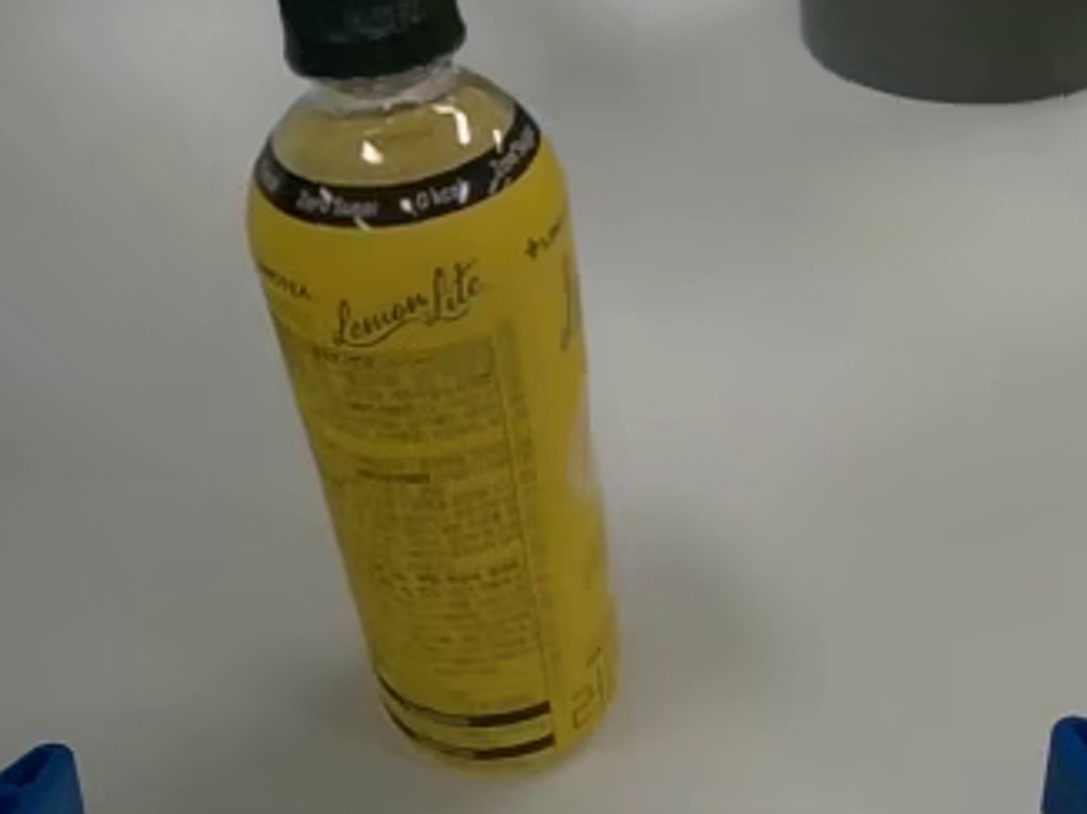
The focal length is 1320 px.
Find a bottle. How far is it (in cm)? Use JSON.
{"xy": [418, 271], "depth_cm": 23.4}
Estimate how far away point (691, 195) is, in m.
0.543
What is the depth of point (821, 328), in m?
0.467
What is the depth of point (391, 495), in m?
0.268
